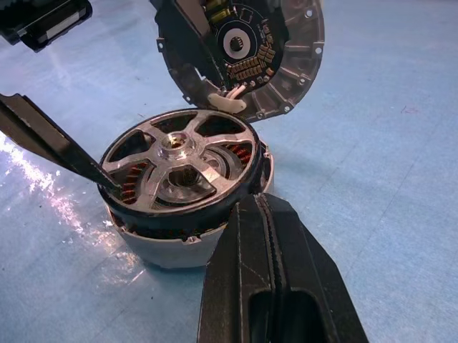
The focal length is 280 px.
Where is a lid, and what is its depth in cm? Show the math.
Location: (242, 58)
Edges: (165, 61), (320, 61)
Apparent span = 320 - 165 = 155 px
Physical span: about 8.8 cm
Depth = focal length * physical span / apparent span = 280 * 8.8 / 155 = 15.9 cm
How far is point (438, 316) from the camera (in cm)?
13.2
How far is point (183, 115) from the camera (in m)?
0.171
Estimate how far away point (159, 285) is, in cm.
15.7
